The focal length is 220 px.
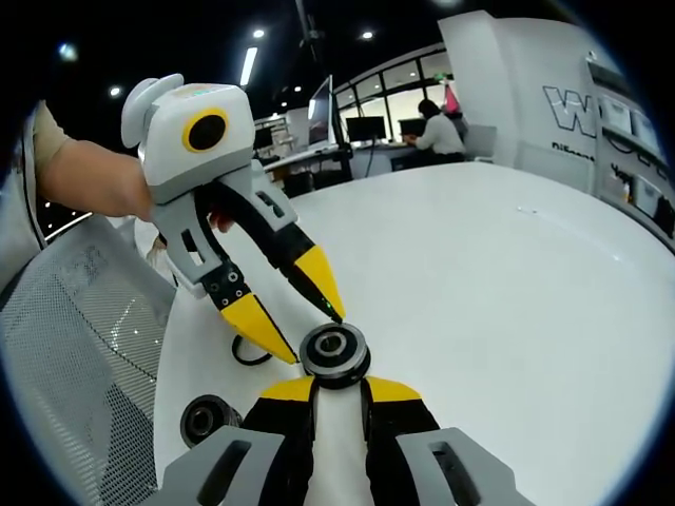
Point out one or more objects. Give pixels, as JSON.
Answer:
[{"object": "mesh chair", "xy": [74, 349]}]

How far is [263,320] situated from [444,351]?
0.375 feet

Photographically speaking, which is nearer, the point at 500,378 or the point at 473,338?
the point at 500,378

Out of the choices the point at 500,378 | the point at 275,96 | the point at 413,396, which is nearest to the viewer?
the point at 413,396

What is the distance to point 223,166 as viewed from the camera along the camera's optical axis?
0.115 metres

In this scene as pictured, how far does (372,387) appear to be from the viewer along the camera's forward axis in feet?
0.299

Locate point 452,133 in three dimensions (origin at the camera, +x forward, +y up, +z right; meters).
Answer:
(1.559, 1.209, 1.015)

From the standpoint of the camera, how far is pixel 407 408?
70 millimetres

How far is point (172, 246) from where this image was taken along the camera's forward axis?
101 mm

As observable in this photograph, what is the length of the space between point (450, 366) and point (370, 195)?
16.11 inches

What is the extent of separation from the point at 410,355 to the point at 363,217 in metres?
0.262

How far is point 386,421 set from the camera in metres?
0.065

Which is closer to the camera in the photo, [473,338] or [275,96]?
[473,338]

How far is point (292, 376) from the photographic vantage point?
0.133 metres

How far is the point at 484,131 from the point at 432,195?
2010 mm

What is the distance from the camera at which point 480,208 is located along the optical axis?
32.7 centimetres

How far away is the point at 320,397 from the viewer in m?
0.117

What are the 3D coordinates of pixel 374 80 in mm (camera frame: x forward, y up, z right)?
(2990, 3422, 635)
